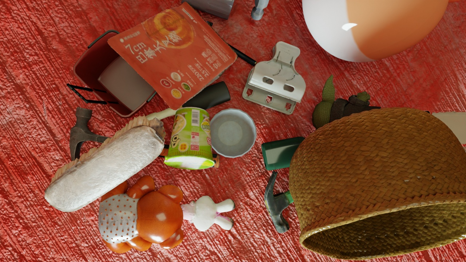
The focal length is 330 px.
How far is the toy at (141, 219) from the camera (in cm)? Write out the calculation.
Opposite edges: (98, 214), (182, 214)
Physical size ≈ 17.3 cm
Apparent size = 182 - 98 = 84 px
Depth = focal length × physical size / apparent size = 330 × 17.3 / 84 = 68.0 cm
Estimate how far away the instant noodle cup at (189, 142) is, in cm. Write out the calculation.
Opposite edges: (189, 107), (189, 169)
Physical size ≈ 12.5 cm
Apparent size = 169 - 107 = 62 px
Depth = focal length × physical size / apparent size = 330 × 12.5 / 62 = 66.5 cm
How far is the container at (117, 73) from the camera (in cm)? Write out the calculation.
Opposite edges: (88, 45), (139, 109)
Physical size ≈ 15.3 cm
Apparent size = √((139 - 88)² + (109 - 45)²) = 82 px
Depth = focal length × physical size / apparent size = 330 × 15.3 / 82 = 61.6 cm
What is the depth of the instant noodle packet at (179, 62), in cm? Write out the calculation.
Opposite edges: (145, 20), (207, 85)
Physical size ≈ 17.0 cm
Apparent size = √((207 - 145)² + (85 - 20)²) = 90 px
Depth = focal length × physical size / apparent size = 330 × 17.0 / 90 = 62.3 cm
